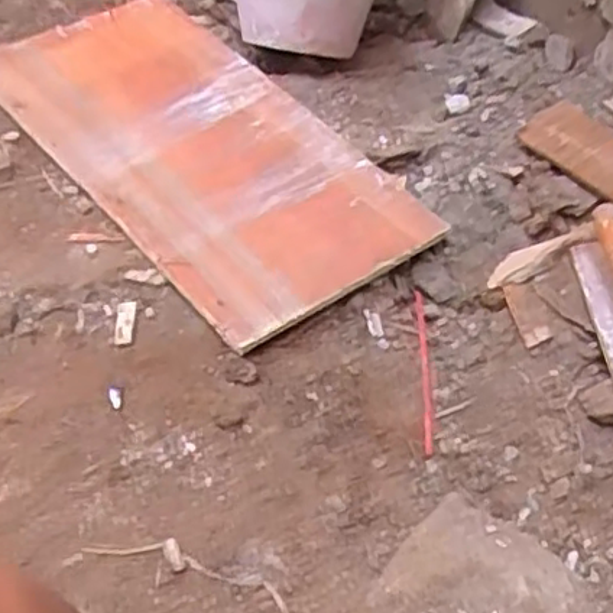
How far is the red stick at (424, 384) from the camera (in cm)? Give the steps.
Edge pixels: (419, 292), (430, 457)
True size ≈ 18.6 cm
Size in the image = √((430 - 419)² + (457 - 292)²) = 165 px
Focal length ≈ 860 px
Depth = focal length · true size / size in the image = 860 · 18.6 / 165 = 96.9 cm
